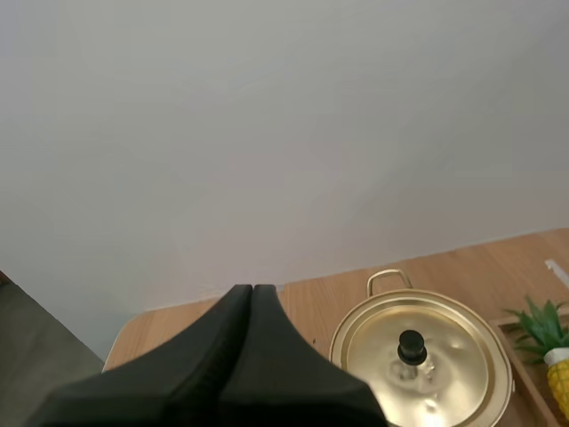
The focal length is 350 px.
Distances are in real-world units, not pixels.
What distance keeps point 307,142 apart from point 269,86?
3.28 inches

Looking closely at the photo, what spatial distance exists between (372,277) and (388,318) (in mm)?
156

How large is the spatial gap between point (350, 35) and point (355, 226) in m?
0.26

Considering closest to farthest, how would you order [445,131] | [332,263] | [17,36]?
[17,36], [445,131], [332,263]

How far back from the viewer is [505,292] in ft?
1.73

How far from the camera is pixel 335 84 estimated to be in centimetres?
40.3

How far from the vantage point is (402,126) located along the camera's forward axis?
43.8 centimetres

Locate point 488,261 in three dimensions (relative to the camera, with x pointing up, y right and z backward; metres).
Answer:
(-0.085, 0.341, -0.590)

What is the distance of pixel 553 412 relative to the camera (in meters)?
0.38

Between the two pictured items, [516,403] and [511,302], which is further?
[511,302]

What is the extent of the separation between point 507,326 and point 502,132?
10.61 inches

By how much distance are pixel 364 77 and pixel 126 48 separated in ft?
0.87

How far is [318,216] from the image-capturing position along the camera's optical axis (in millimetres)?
499

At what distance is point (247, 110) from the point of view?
41.5cm

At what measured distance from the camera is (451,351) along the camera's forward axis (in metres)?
0.39

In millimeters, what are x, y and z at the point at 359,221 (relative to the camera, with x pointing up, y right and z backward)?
(-15, 101, -508)

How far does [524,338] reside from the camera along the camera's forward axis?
45.8cm

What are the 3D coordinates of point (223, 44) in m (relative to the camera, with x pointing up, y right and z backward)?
(0.182, -0.073, -0.375)

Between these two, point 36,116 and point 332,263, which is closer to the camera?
point 36,116

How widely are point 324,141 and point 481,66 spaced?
0.670 feet

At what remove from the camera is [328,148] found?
44.6cm

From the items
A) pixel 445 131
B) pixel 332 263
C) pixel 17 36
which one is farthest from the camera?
pixel 332 263
